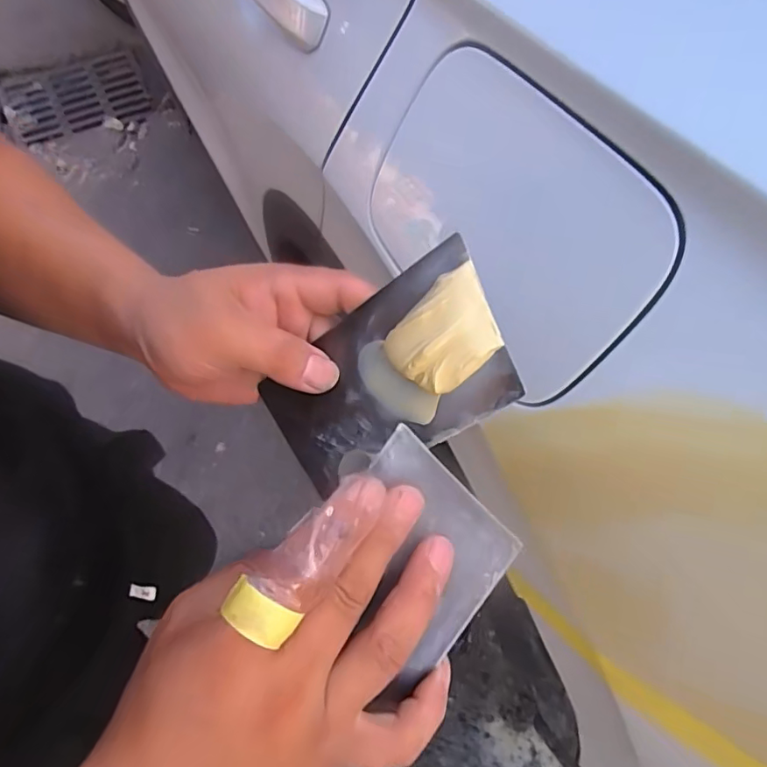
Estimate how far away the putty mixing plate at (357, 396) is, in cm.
26.0
